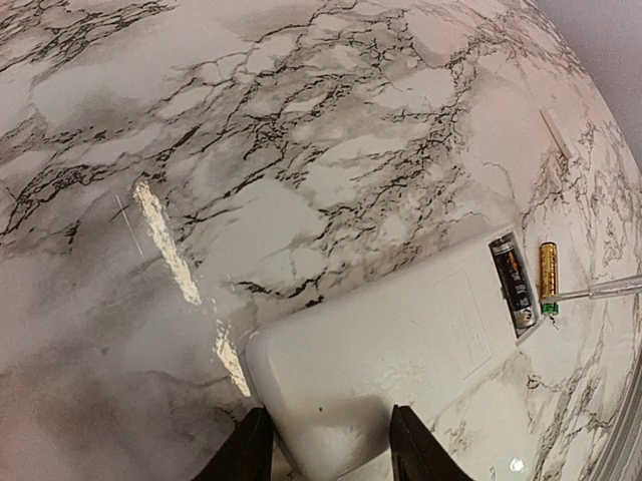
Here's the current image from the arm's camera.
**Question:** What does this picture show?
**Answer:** A smooth white device with a dark battery in its end lies on a marble-patterned surface near a second, gold-coloured battery, with dark gripper tips at the bottom edge.

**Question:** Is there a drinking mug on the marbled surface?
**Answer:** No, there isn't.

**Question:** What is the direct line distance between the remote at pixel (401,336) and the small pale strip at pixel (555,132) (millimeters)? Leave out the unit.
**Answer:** 245

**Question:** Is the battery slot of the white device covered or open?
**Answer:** Open

